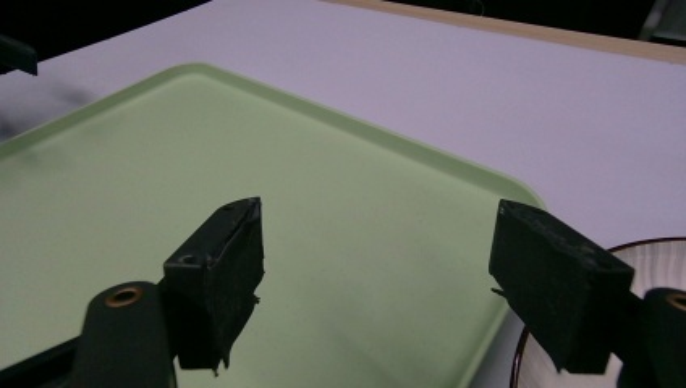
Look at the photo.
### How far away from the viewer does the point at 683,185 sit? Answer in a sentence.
The range from the camera to the point at 683,185 is 20.7 centimetres.

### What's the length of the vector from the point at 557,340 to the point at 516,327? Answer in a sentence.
Going straight from the point at 557,340 to the point at 516,327 covers 9.4 centimetres.

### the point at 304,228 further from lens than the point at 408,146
no

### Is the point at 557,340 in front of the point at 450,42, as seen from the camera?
yes

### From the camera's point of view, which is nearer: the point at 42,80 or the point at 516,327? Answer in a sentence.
Looking at the point at 42,80 and the point at 516,327, the camera sits closer to the point at 516,327.

